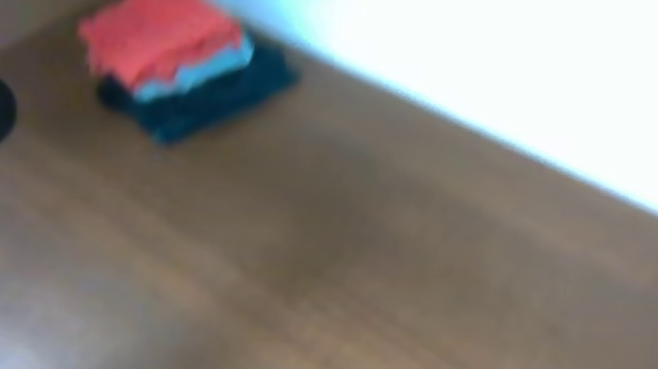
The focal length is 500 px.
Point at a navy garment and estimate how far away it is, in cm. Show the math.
Location: (171, 117)
Edge pixels: (124, 113), (296, 75)
Span in pixels = sqrt((296 - 124)^2 + (113 - 75)^2) = 176 px
Actual span ≈ 28.7 cm
Distance = focal length * actual span / span in pixels = 500 * 28.7 / 176 = 81.5 cm
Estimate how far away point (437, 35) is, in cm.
75.2
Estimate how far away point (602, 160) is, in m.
0.736
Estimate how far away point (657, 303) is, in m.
0.646
